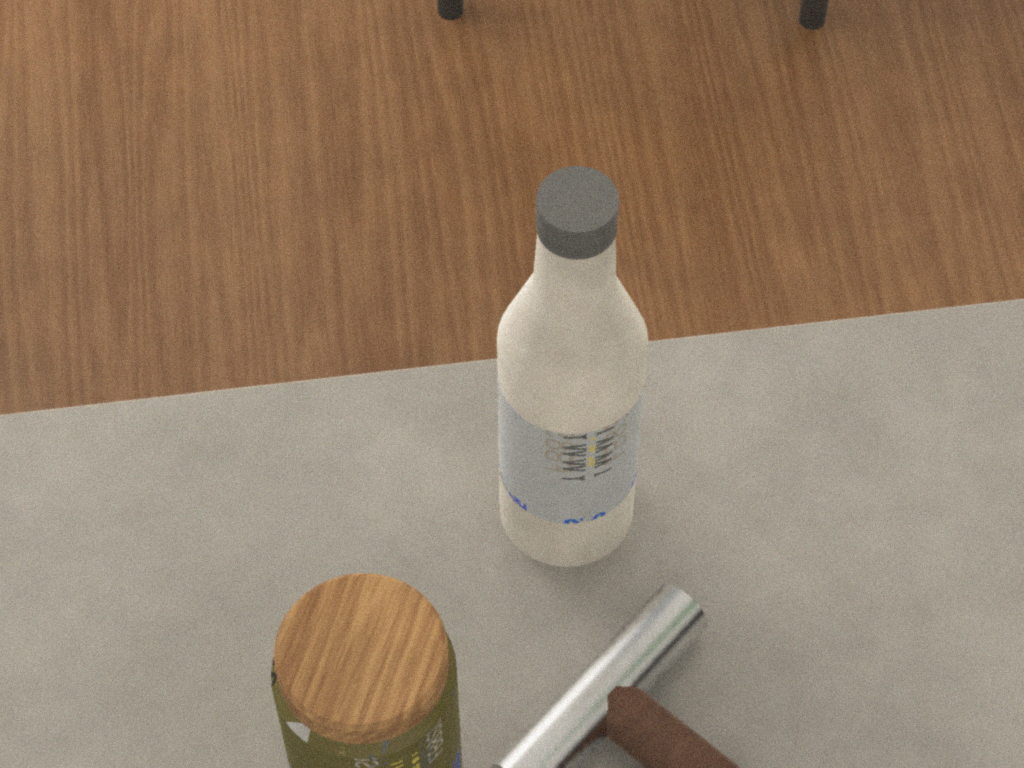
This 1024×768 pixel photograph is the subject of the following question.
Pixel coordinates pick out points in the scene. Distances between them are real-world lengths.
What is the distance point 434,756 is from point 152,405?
0.274 m

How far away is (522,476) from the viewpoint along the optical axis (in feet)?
3.085

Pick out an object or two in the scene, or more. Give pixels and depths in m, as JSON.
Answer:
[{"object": "jar", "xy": [366, 678], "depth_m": 0.807}]

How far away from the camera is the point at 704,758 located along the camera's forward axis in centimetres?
91.8

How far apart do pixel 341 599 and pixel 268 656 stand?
15.8 centimetres

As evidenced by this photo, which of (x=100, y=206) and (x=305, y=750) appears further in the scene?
(x=100, y=206)

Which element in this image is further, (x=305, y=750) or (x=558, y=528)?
(x=558, y=528)

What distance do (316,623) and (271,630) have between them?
0.538 feet

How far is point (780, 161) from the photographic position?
89.05 inches

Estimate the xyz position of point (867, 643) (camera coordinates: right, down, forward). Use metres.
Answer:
(0.154, 0.112, 0.974)

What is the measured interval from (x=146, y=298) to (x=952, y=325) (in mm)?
1250

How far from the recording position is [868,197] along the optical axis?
2238mm

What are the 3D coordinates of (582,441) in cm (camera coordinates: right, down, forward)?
(2.8, 2.3, 90.2)

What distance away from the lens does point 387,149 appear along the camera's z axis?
2.272 m

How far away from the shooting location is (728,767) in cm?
91.8

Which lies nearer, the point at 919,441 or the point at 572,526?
the point at 572,526

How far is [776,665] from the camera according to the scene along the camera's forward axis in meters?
0.968

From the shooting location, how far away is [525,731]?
0.930 m
